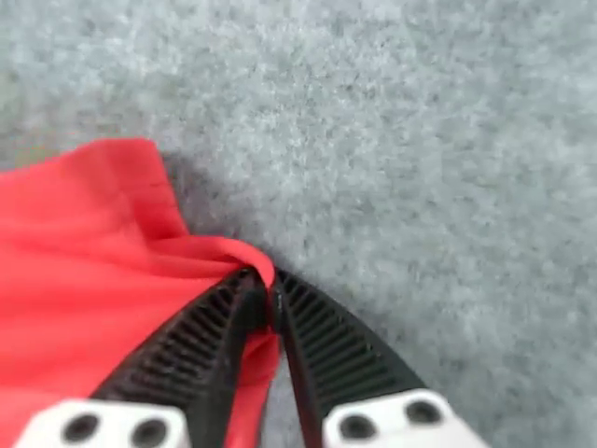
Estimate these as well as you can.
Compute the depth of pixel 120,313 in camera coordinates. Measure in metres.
0.119 metres.

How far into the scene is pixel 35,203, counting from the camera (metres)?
0.116 metres.

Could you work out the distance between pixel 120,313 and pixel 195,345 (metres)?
0.036 metres.

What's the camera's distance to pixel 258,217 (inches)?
5.0 inches.

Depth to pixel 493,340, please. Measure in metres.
0.132 metres.

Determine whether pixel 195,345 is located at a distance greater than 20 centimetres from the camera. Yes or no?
No.

